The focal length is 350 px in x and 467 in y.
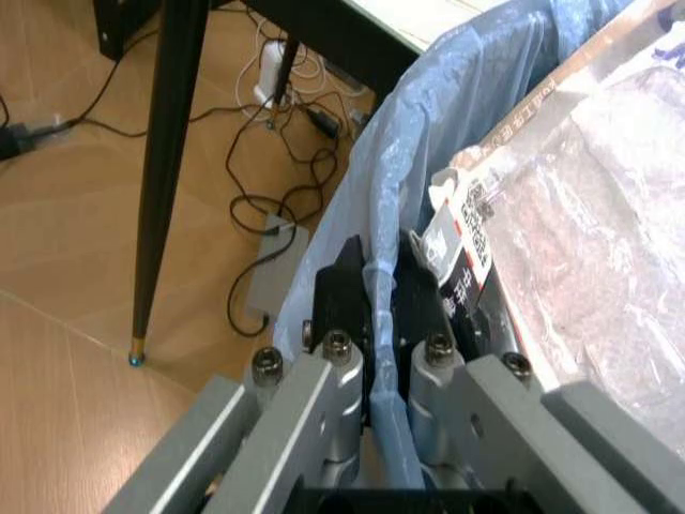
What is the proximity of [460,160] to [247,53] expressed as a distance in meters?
1.497

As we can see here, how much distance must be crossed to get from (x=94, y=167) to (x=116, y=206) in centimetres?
11.6

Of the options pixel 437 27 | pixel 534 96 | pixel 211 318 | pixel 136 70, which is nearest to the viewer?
pixel 534 96

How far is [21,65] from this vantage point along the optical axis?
1.022m

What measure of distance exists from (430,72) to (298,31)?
19.7 cm

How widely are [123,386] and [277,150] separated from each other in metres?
0.745

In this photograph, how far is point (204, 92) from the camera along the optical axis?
4.084 feet

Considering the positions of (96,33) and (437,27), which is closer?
(437,27)

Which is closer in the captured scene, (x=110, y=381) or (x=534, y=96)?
(x=534, y=96)

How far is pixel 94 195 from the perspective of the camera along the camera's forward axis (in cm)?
93.1

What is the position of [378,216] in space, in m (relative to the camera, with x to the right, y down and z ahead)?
(0.012, -0.011, 0.116)

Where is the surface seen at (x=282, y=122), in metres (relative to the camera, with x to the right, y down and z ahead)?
(-0.228, -0.391, 1.327)

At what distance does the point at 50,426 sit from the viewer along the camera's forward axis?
689mm

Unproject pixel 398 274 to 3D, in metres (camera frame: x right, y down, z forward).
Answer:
(0.019, 0.004, 0.119)

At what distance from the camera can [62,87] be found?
1.040m

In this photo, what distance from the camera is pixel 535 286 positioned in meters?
0.140

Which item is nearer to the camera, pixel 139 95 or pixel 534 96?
pixel 534 96

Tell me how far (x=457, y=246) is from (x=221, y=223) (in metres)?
0.986

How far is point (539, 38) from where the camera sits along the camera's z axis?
0.453 ft

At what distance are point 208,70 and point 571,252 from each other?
141.2cm

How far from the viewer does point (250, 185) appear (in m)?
1.140

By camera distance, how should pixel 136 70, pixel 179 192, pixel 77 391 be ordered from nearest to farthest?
pixel 77 391
pixel 179 192
pixel 136 70

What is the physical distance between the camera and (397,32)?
252 millimetres
